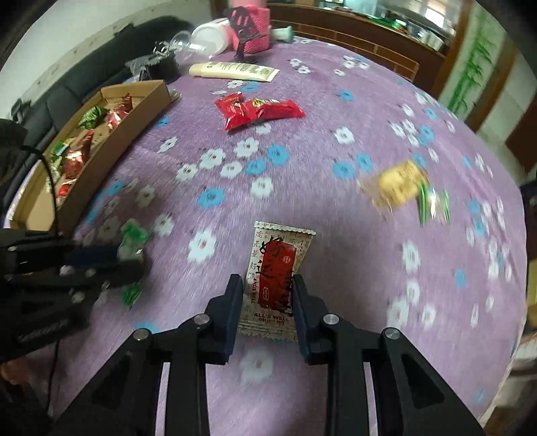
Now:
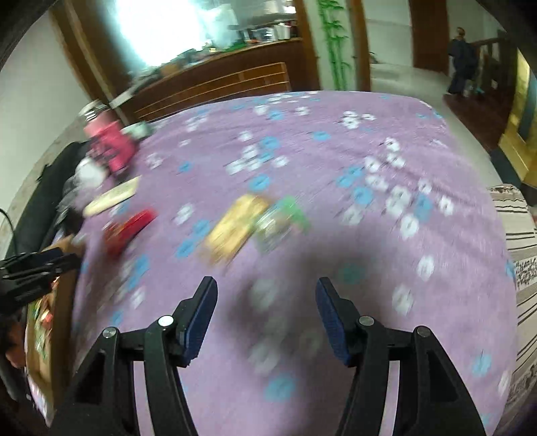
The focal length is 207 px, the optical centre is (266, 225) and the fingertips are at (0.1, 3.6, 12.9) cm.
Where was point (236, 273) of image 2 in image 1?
[396, 225]
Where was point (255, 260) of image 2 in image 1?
[412, 224]
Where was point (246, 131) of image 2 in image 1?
[408, 108]
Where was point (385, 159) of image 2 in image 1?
[495, 213]
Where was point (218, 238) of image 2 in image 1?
[391, 183]
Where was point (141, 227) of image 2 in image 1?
[282, 116]
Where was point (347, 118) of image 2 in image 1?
[478, 159]
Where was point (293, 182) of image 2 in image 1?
[443, 181]
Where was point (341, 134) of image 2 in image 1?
[476, 170]
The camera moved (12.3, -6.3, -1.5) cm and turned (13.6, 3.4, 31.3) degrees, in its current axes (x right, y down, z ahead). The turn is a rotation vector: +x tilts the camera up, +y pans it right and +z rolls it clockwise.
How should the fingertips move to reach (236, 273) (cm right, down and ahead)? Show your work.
Same point in image 1: (396, 225)
Lens distortion: too large to triangulate
Depth by eye ~ 17.8 cm
Right of the camera = (x - centre x) * depth / focal length = (236 - 266) * 17.8 / 207 = -2.6 cm
Down from the camera = (y - centre y) * depth / focal length = (273 - 225) * 17.8 / 207 = 4.1 cm
Offset = (right, down, depth) - fingertips = (-2.6, 4.1, 17.8) - (0.1, 3.6, 12.9) = (-2.7, 0.5, 4.9) cm
If I closed now, would that point be between the fingertips? no
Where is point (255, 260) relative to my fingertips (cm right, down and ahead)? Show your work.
Same point in image 1: (412, 224)
Lens distortion: too large to triangulate
Depth by eye ~ 18.1 cm
Right of the camera = (x - centre x) * depth / focal length = (255 - 266) * 18.1 / 207 = -1.0 cm
Down from the camera = (y - centre y) * depth / focal length = (260 - 225) * 18.1 / 207 = 3.1 cm
Offset = (right, down, depth) - fingertips = (-1.0, 3.1, 18.1) - (0.1, 3.6, 12.9) = (-1.1, -0.5, 5.2) cm
If I closed now, would that point be between the fingertips? no
